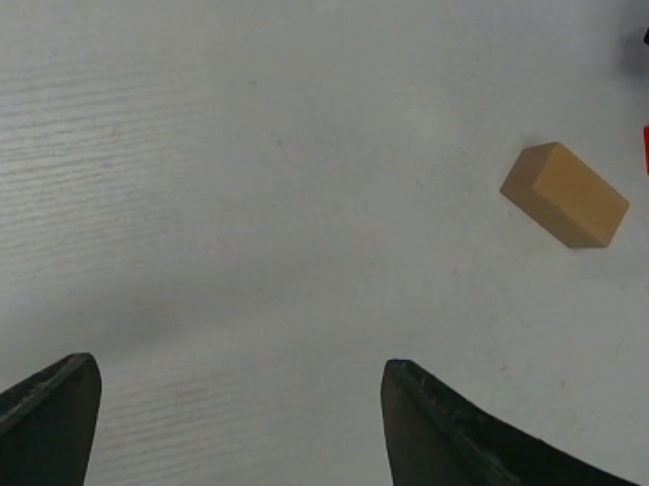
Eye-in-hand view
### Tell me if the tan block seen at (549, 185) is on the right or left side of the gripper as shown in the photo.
right

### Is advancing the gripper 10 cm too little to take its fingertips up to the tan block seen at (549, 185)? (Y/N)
Y

